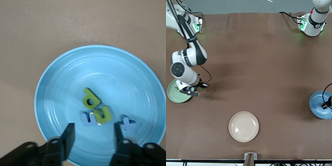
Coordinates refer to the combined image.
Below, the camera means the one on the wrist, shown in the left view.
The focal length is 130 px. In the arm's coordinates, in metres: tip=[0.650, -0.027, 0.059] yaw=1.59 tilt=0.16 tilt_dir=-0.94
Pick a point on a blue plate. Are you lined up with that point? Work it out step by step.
Blue plate: pixel (59, 80)
Where the gripper would land: (99, 118)
Offset right in the picture ≈ -0.062 m
Offset up in the picture ≈ 0.061 m
Picture right, in the arm's axes = (cos(yaw), sin(yaw)) = (cos(1.59), sin(1.59)) = (-0.019, 1.000)
Picture up, in the arm's axes = (-sin(yaw), cos(yaw)) = (-1.000, -0.019)
Move = offset right · picture right + offset up · picture up = -0.062 · (-0.019, 1.000) + 0.061 · (-1.000, -0.019) = (-0.060, -0.063) m
New position = tip + move = (0.650, -0.027) + (-0.060, -0.063) = (0.590, -0.090) m
Length of the move = √((-0.060)² + (-0.063)²) = 0.087 m
Lined up (within 0.02 m)? 0.087 ≥ 0.02, so no
